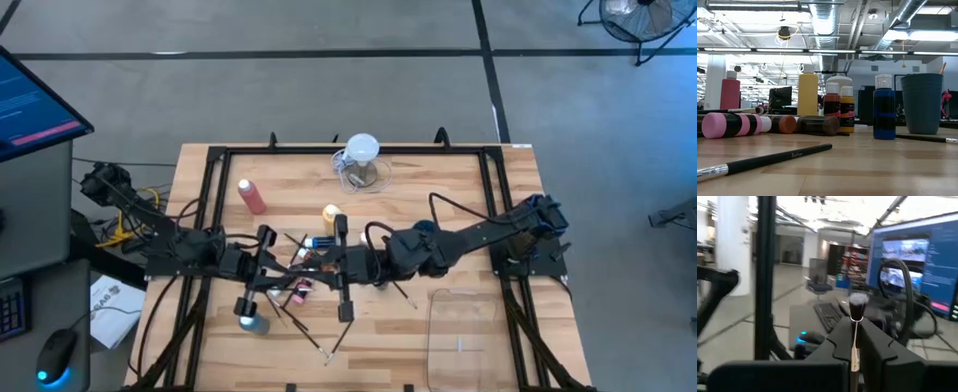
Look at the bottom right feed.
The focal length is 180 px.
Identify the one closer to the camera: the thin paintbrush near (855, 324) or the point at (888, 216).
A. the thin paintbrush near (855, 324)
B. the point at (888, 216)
A.
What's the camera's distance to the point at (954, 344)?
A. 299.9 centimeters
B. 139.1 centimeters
A.
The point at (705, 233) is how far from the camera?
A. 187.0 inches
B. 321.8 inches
A.
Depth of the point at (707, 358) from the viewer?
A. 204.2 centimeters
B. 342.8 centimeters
A.
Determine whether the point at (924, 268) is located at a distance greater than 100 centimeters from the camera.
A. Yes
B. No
B.
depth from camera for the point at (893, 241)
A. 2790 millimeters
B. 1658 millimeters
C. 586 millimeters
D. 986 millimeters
D.
